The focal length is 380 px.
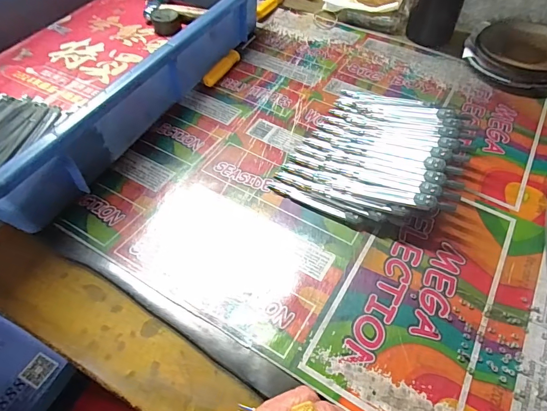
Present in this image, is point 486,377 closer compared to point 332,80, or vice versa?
point 486,377

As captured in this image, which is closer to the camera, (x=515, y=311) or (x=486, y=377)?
(x=486, y=377)

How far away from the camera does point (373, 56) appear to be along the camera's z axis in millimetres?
506

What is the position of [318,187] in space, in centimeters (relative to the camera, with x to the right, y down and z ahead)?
(4.2, -1.7, 34.8)

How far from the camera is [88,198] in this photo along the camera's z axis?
1.160ft

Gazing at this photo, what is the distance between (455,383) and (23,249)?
35.6 cm

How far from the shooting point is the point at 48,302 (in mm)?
303

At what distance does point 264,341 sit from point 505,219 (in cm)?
24.6

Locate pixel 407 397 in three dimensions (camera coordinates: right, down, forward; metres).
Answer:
(0.091, 0.130, 0.252)

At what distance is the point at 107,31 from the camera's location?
1.748 feet

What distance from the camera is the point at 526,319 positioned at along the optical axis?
0.283 metres

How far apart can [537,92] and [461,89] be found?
0.089m

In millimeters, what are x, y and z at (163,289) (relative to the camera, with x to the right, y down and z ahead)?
(-86, 66, 302)

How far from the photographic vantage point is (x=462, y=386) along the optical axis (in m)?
0.256

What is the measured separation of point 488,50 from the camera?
48.3 centimetres

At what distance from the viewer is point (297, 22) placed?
558mm

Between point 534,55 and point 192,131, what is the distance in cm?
44.2

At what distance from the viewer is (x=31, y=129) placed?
333 mm

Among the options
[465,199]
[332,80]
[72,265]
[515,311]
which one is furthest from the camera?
[332,80]

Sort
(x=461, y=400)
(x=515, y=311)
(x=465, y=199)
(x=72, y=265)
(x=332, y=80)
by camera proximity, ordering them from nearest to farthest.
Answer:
(x=461, y=400)
(x=515, y=311)
(x=72, y=265)
(x=465, y=199)
(x=332, y=80)

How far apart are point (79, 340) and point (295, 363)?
0.519 feet

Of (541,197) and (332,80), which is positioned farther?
(332,80)

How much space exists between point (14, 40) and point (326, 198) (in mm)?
456
